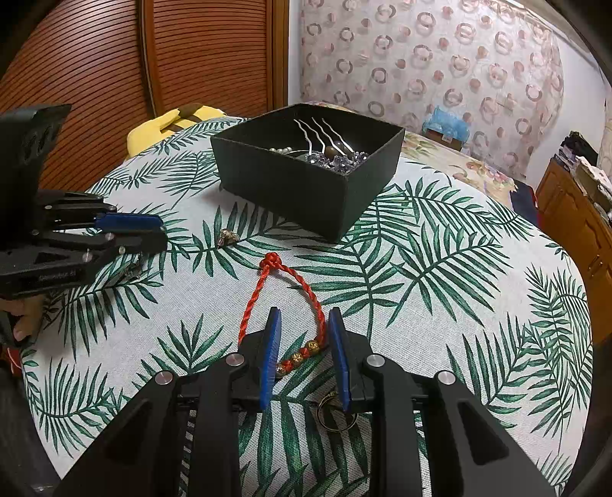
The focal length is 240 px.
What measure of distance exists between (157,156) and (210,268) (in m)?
0.261

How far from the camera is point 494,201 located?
0.202m

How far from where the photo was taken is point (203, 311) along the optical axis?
13.2cm

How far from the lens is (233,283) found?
0.475ft

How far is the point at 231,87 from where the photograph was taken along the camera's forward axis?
0.870 m

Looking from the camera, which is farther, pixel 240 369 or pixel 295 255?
pixel 295 255

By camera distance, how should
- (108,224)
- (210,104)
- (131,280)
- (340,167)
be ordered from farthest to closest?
(210,104) → (340,167) → (131,280) → (108,224)

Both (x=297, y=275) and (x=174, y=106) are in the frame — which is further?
(x=174, y=106)

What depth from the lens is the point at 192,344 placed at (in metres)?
0.117

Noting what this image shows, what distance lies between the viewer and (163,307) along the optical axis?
13.1cm

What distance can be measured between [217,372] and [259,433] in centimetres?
5.3

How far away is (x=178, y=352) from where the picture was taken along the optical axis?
0.373ft

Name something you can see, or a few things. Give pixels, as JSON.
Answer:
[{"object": "red cord bracelet", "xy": [272, 260]}, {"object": "ring", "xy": [333, 411]}]

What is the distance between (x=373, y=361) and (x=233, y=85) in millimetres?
1236

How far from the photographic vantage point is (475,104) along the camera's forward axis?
1.169 m

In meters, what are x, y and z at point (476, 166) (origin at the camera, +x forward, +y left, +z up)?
(0.911, -0.881, 0.471)

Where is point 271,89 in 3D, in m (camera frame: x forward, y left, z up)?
(1.102, 0.191, 0.973)

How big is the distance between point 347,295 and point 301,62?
2.383m
